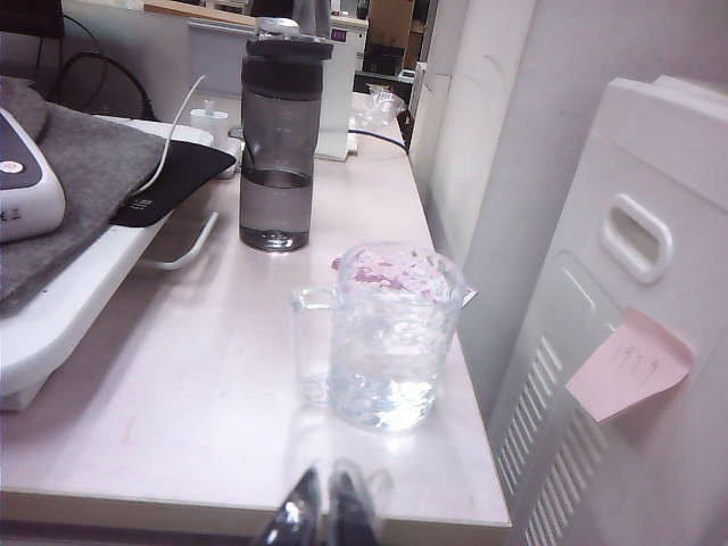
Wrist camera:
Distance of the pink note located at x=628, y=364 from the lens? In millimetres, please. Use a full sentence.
The depth of the pink note located at x=628, y=364 is 347 millimetres.
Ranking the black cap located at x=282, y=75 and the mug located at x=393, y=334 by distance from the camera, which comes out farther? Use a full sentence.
Given the black cap located at x=282, y=75 and the mug located at x=393, y=334, the farther one from the lens is the black cap.
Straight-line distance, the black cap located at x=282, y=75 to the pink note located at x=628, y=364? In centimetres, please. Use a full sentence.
distance from the black cap located at x=282, y=75 to the pink note located at x=628, y=364 is roughly 34.5 centimetres
